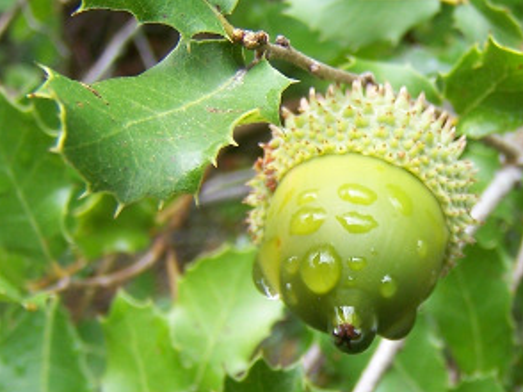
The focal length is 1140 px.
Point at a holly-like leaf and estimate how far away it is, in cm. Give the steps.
Location: (162, 118)
Edge pixels: (61, 152), (285, 77)
Apparent span = √((285 - 61)² + (152 - 77)²) = 236 px
Actual span ≈ 2.1 cm
Distance from the camera = focal length · actual span / apparent span = 1140 · 2.1 / 236 = 10.1 cm
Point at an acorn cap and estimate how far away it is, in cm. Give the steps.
Location: (372, 139)
Edge pixels: (273, 134), (474, 166)
Apparent span = √((474 - 273)² + (166 - 134)²) = 204 px
Actual span ≈ 2.0 cm
Distance from the camera = focal length · actual span / apparent span = 1140 · 2.0 / 204 = 11.2 cm
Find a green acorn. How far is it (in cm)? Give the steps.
Location: (358, 211)
Edge pixels: (333, 339), (390, 89)
Apparent span = √((390 - 333)² + (339 - 89)²) = 256 px
Actual span ≈ 2.3 cm
Distance from the camera = focal length · actual span / apparent span = 1140 · 2.3 / 256 = 10.2 cm
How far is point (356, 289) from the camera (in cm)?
9.8
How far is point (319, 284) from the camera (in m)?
0.099
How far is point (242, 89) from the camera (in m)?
0.106
